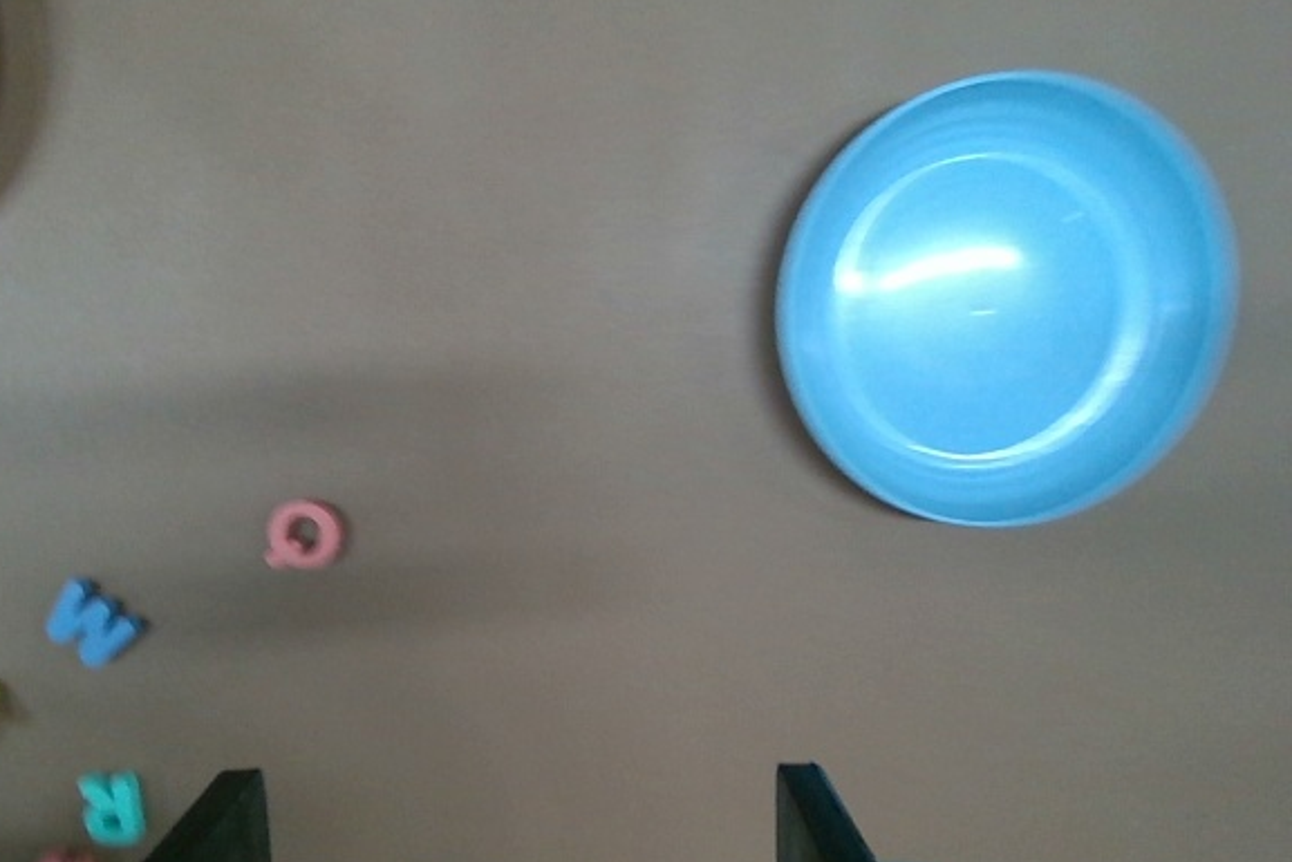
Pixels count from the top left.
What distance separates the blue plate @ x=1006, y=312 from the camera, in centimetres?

39.8 cm

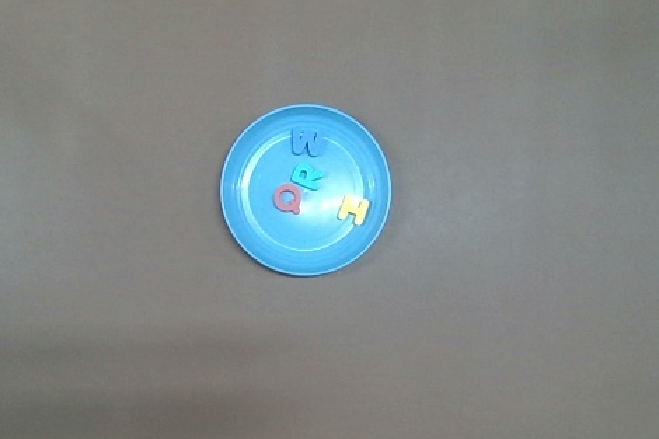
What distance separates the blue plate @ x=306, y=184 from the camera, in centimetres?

64.4 cm

